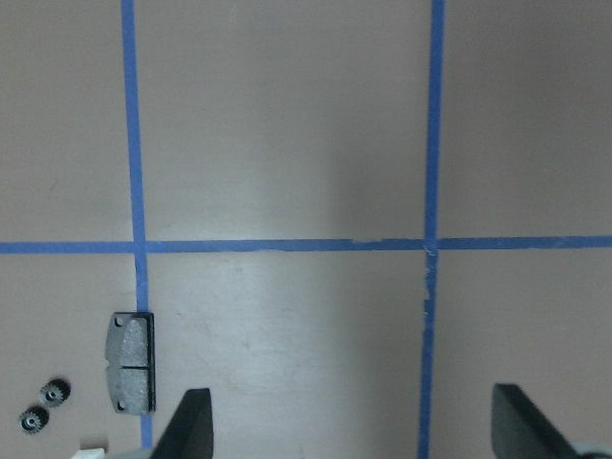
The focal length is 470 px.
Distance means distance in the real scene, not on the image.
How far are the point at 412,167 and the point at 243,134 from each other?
13.9 centimetres

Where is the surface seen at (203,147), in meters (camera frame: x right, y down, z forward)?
(-0.083, -0.066, 0.381)

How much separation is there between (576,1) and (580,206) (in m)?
0.158

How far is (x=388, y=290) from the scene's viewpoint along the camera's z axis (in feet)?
1.278

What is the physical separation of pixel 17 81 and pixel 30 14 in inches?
2.10

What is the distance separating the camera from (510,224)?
380 mm

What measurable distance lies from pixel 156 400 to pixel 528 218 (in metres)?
0.348

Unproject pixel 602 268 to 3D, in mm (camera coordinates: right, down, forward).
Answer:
(243, 32, 381)

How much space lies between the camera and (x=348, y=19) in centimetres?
36.5

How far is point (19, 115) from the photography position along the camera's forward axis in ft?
1.257

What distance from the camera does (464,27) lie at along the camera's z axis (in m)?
0.362

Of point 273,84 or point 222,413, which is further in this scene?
point 222,413

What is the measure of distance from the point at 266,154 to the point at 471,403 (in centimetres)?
27.2

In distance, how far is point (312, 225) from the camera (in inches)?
15.18

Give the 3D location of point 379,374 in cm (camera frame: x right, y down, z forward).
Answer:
(6.2, 12.3, 39.9)

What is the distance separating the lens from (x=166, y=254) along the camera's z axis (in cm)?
39.3

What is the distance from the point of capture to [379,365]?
39.8 cm

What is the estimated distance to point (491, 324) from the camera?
390 mm

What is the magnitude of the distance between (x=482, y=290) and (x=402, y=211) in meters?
0.094

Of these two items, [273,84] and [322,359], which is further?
[322,359]
